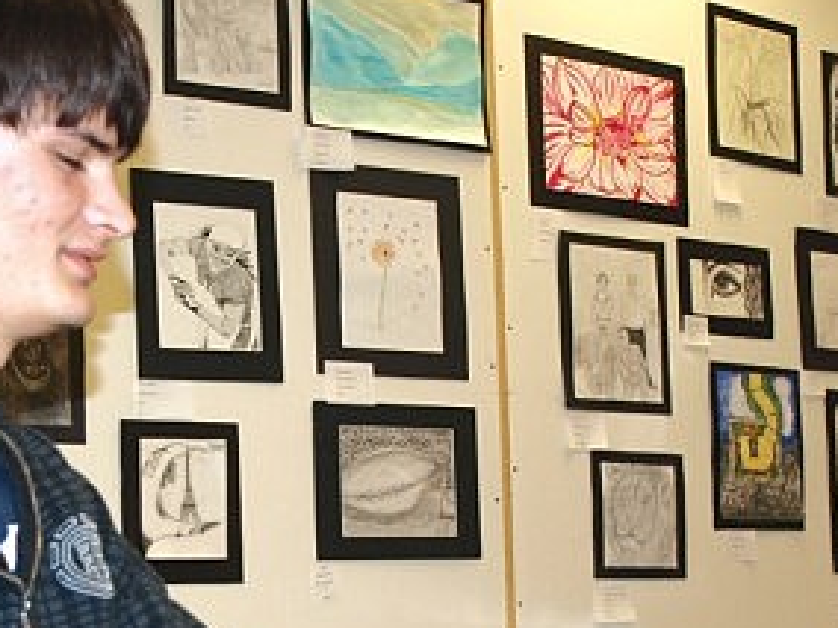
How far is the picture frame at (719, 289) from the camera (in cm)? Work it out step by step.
Edges: (724, 242), (724, 336)
Physical size: about 23.9 cm
Apparent size = 336 - 242 = 94 px
Focal length: about 1710 px
Distance = focal length * physical size / apparent size = 1710 * 23.9 / 94 = 434.8 cm
